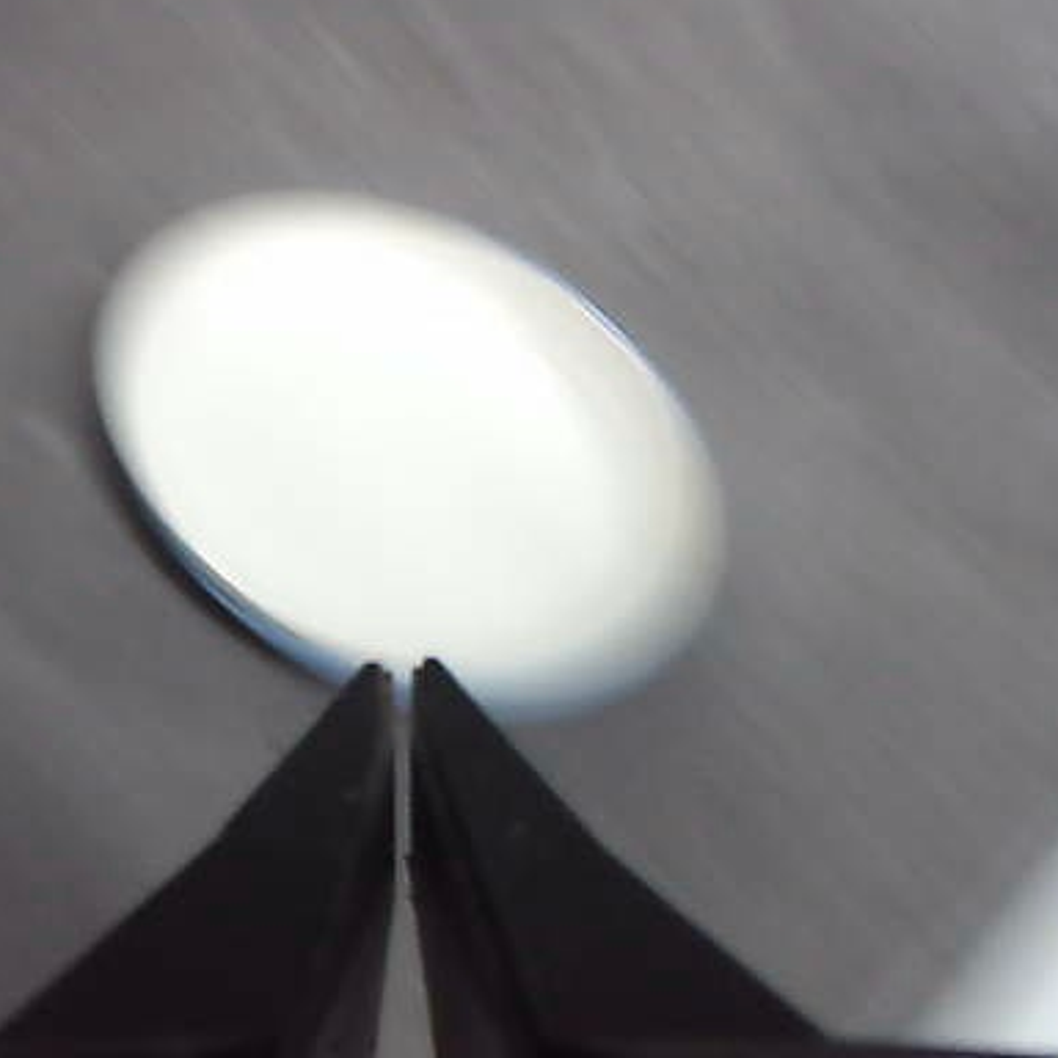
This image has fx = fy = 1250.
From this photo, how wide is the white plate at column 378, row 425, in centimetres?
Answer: Roughly 24.7 cm
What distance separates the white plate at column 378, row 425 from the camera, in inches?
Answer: Roughly 17.8 in
